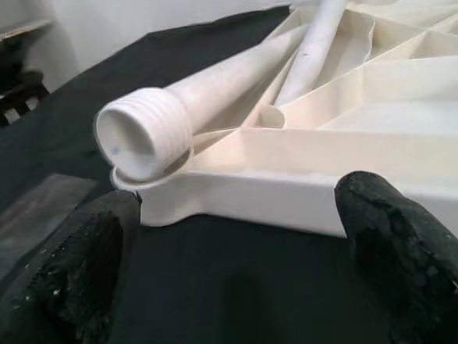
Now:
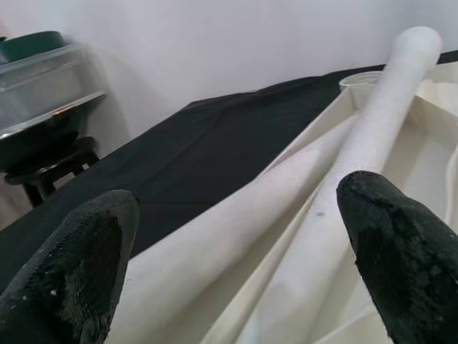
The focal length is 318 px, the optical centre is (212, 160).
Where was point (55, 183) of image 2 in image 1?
[5, 115]
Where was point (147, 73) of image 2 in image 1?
[104, 1]
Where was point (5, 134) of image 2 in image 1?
out of view
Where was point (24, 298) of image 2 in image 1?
on the gripper
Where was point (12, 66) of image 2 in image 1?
out of view
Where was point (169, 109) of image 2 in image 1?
[127, 39]
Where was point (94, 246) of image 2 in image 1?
on the gripper
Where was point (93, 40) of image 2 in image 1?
out of view
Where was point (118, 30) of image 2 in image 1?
out of view
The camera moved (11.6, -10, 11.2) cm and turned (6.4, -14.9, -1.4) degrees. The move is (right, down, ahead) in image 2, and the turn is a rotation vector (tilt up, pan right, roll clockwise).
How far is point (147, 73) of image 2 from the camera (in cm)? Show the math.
Match in image 1: (104, 1)
Lens distortion: small
With the camera's turn undone = (104, 1) rotated by (-6.4, 14.9, 1.4) degrees = (197, 48)
Shift in x = 197 - 147 = 50 px
Pixels from centre = 197 - 212 = -15 px
Depth = (focal length * move right - pixels from centre * move ahead) / shift = (318 * 11.6 - (-15) * 11.2) / 50 = (3688.8 - (-168)) / 50 = 3856.8 / 50 = 77.1 cm
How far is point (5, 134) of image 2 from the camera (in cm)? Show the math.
Match in image 1: out of view, so can't triangulate
Depth by eye ≈ 82.6 cm
